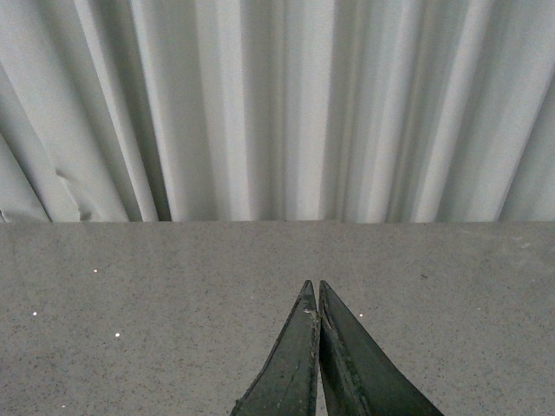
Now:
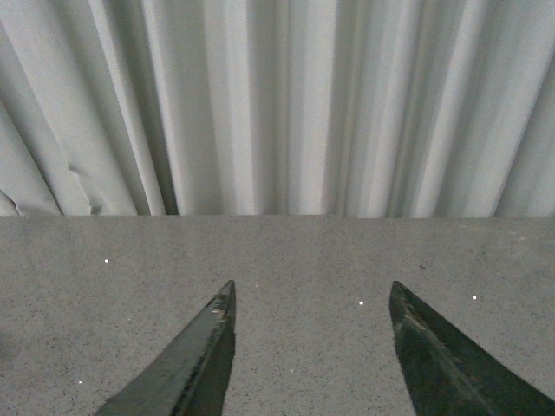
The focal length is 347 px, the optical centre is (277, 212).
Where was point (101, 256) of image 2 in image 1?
[90, 266]
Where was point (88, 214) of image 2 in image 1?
[77, 220]
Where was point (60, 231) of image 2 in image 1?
[47, 239]
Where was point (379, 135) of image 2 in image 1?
[379, 138]
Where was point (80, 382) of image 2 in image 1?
[63, 406]
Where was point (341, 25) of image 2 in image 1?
[339, 23]
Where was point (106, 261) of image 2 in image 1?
[95, 271]
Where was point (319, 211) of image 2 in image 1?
[317, 217]
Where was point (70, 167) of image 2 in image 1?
[57, 172]
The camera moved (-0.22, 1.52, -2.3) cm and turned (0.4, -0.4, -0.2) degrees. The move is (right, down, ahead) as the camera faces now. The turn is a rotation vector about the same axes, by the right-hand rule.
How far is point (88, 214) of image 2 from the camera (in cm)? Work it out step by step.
Same point in image 1: (77, 220)
Lens distortion: small
With the camera's turn undone = (77, 220) rotated by (-0.4, 0.4, 0.2) degrees = (80, 222)
Parallax in x = 80 - 88 = -8 px, too small to triangulate
Depth ≈ 69.2 cm
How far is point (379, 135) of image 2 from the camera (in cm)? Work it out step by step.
Same point in image 1: (379, 138)
Lens distortion: small
With the camera's turn undone = (379, 138) rotated by (-0.4, 0.4, 0.2) degrees = (382, 141)
Parallax in y = 141 - 135 = 6 px, too small to triangulate
Depth ≈ 61.0 cm
